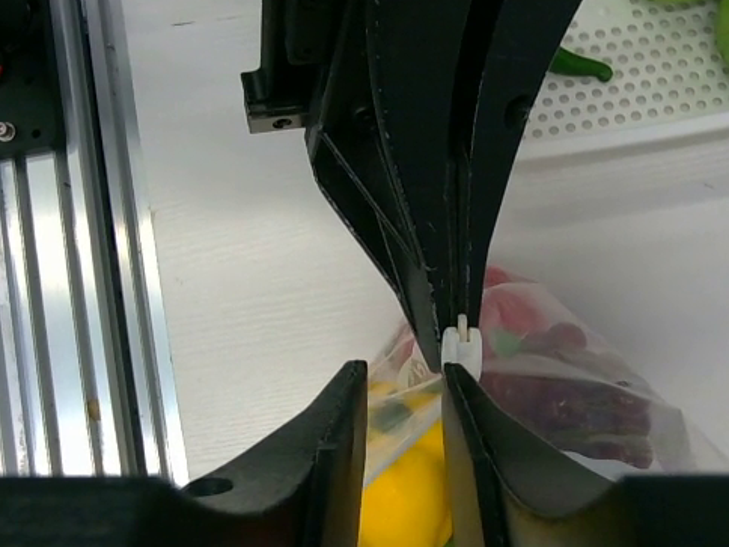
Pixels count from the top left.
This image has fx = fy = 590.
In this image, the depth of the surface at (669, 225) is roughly 15.7 in.
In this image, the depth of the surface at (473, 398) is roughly 4.6 in.
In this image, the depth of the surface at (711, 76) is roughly 16.0 in.
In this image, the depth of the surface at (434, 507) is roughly 10.5 in.
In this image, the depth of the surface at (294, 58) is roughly 5.9 in.
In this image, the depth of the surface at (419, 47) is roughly 5.0 in.
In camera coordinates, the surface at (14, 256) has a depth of 17.1 in.
